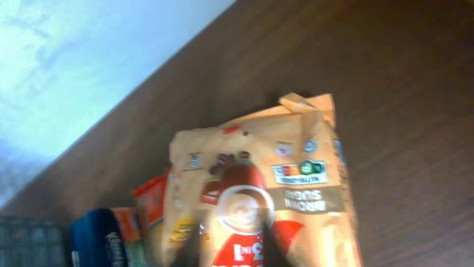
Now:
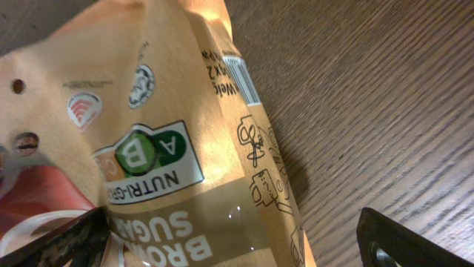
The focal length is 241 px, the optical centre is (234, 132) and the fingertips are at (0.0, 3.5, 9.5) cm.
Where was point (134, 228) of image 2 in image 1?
[294, 194]
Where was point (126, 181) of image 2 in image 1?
[299, 176]
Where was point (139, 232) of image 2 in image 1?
[296, 195]
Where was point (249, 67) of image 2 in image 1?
[343, 146]
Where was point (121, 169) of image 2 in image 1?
[300, 171]
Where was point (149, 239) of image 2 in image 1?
[301, 199]
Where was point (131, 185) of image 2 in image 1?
[300, 178]
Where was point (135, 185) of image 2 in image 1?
[302, 178]
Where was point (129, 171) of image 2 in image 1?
[303, 173]
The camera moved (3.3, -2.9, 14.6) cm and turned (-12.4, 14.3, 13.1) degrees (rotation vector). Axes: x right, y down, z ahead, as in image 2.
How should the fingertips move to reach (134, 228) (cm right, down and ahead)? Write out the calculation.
In image 1: (294, 194)
Lens distortion: small
With the camera's turn undone = (294, 194) rotated by (12.4, -14.3, -13.1) degrees = (238, 132)
Disparity in x = 238 - 134 = 104 px
Pixels from centre = 238 - 234 = 4 px
Depth = (focal length * move right - pixels from centre * move ahead) / disparity = (241 * 3.3 - 4 * 14.6) / 104 = (795.3 - 58.4) / 104 = 736.9 / 104 = 7.1 cm
Right of the camera = (x - centre x) * depth / focal length = (134 - 234) * 7.1 / 241 = -2.9 cm
Down from the camera = (y - centre y) * depth / focal length = (228 - 132) * 7.1 / 241 = 2.8 cm
Offset = (right, down, depth) - fingertips = (-2.9, 2.8, 7.1) - (0.0, 3.5, 9.5) = (-2.9, -0.7, -2.4) cm
Between the fingers? maybe
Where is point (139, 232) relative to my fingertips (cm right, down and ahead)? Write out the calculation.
In image 1: (296, 195)
Lens distortion: small
With the camera's turn undone = (296, 195) rotated by (12.4, -14.3, -13.1) degrees = (240, 132)
Disparity in x = 240 - 139 = 101 px
Pixels from centre = 240 - 234 = 6 px
Depth = (focal length * move right - pixels from centre * move ahead) / disparity = (241 * 3.3 - 6 * 14.6) / 101 = (795.3 - 87.6) / 101 = 707.7 / 101 = 7.0 cm
Right of the camera = (x - centre x) * depth / focal length = (139 - 234) * 7.0 / 241 = -2.8 cm
Down from the camera = (y - centre y) * depth / focal length = (232 - 132) * 7.0 / 241 = 2.9 cm
Offset = (right, down, depth) - fingertips = (-2.8, 2.9, 7.0) - (0.0, 3.5, 9.5) = (-2.8, -0.6, -2.5) cm
Between the fingers? maybe
